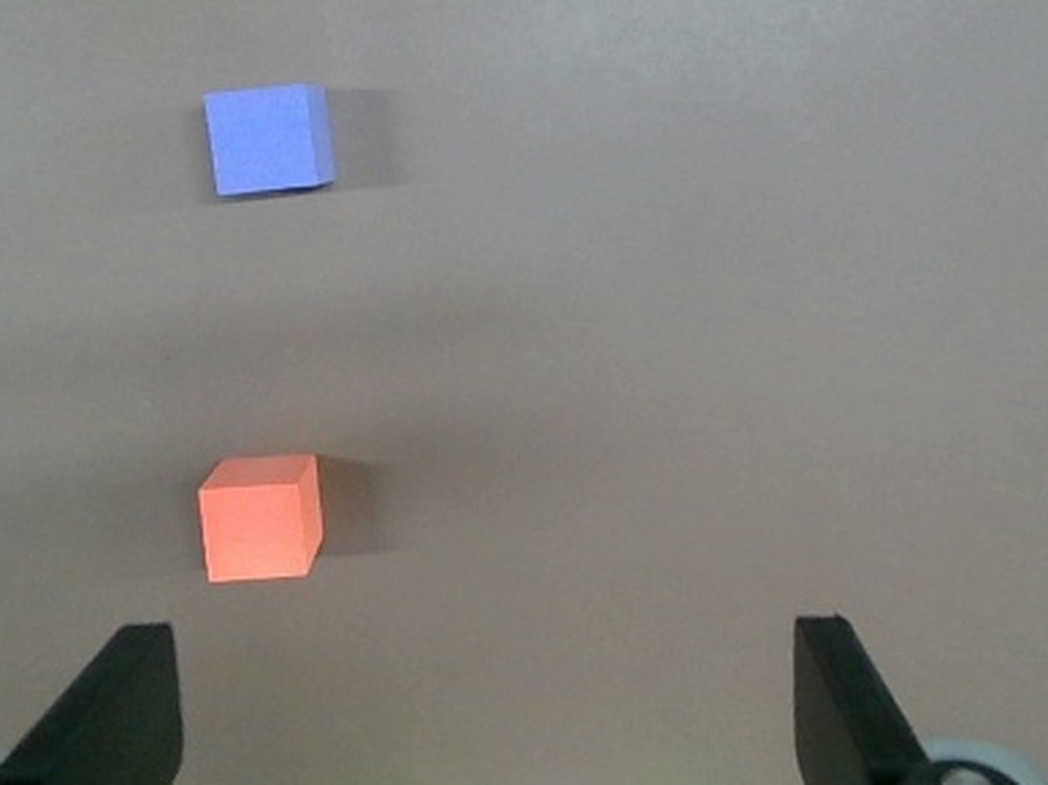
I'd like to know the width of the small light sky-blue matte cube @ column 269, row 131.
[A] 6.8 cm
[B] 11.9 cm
A
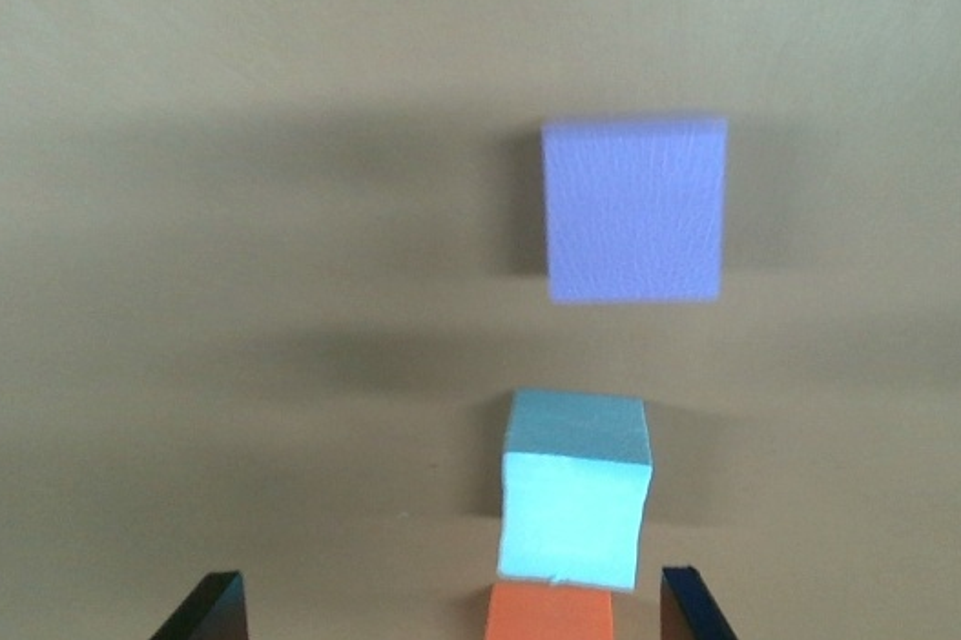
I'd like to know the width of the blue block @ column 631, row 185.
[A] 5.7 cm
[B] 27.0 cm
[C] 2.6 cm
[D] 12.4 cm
A
